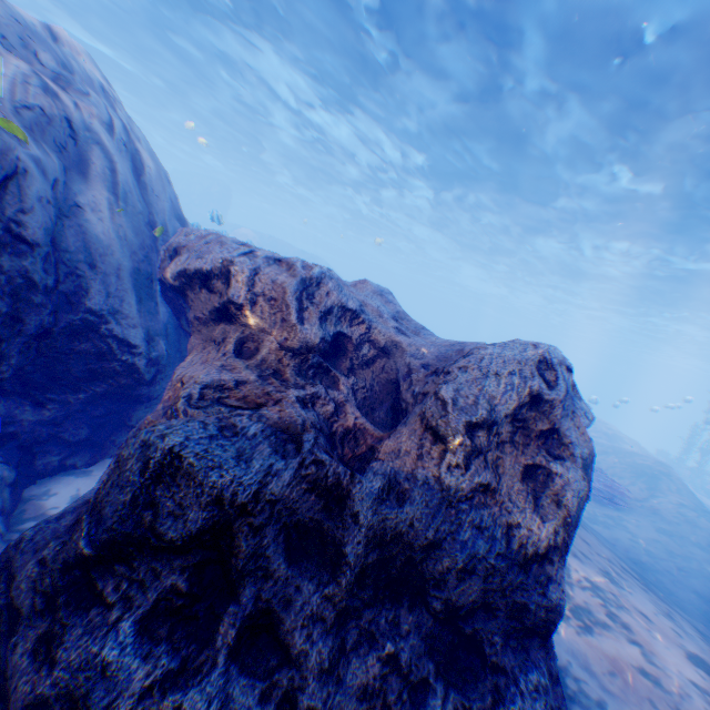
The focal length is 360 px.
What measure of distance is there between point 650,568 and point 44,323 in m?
12.4

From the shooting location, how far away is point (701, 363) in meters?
47.3

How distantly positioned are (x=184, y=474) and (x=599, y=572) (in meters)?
6.06

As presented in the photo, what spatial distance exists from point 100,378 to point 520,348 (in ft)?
16.4

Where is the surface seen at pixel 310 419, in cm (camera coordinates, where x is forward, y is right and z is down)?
(296, -37, 54)

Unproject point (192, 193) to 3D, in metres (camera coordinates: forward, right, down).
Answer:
(43.97, -20.13, -19.99)

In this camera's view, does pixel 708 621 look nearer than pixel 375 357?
No

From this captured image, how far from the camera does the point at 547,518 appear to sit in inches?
109

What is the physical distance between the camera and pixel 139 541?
2.13 meters

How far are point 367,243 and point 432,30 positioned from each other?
148ft

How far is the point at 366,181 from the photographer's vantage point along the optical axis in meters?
28.8

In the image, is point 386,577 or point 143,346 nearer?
point 386,577

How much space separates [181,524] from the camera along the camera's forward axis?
2.12 metres

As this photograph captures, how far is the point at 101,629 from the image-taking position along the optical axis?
2002 millimetres

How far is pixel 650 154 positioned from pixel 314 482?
60.0 feet

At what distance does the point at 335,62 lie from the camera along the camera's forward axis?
51.1 ft

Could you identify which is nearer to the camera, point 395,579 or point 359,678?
point 359,678

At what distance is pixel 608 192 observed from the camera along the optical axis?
1716 centimetres

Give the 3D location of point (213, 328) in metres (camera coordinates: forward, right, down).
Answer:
(3.96, -1.58, -0.29)

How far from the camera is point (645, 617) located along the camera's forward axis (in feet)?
15.3

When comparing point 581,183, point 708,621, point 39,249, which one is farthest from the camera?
point 581,183

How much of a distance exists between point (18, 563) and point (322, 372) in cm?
271

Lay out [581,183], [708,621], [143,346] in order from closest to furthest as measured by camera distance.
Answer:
[143,346]
[708,621]
[581,183]
